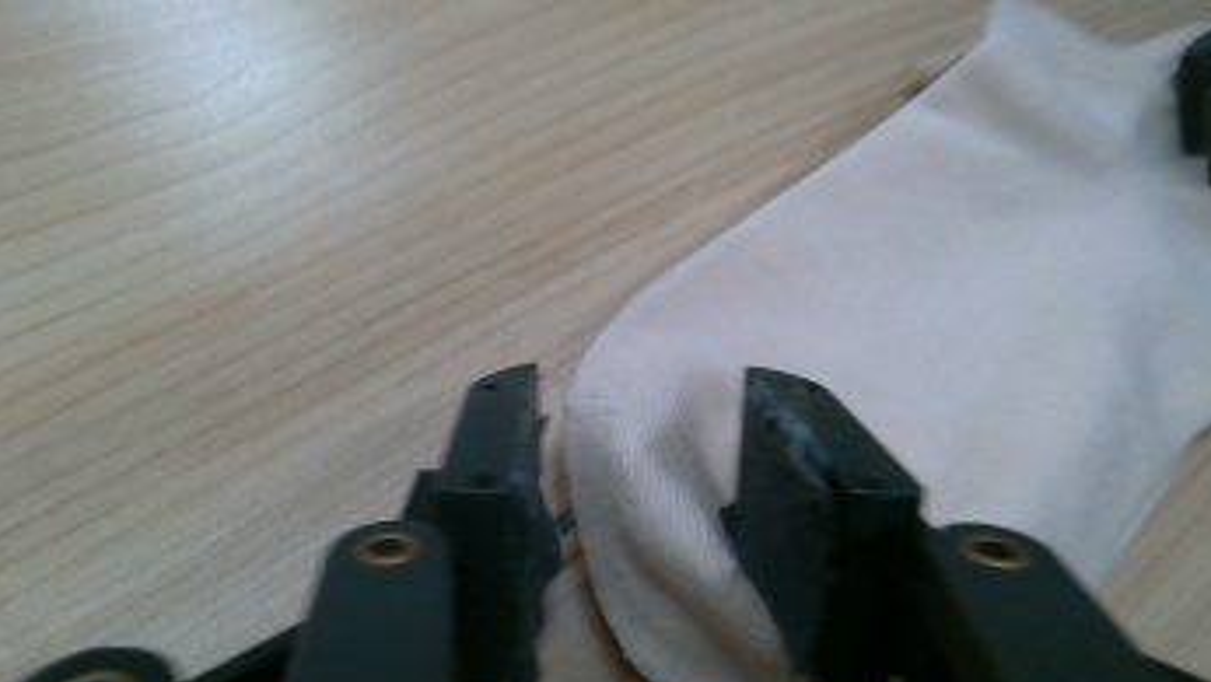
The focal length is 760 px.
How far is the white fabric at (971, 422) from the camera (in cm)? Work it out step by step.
Physical size ≈ 8.0 cm
Edges: (789, 193), (1096, 578)
Size in pixels = √((1096 - 789)² + (578 - 193)²) = 492 px
Distance = focal length · physical size / size in pixels = 760 · 8.0 / 492 = 12.4 cm
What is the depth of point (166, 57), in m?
0.151
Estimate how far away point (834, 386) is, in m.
0.116
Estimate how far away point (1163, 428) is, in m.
0.130
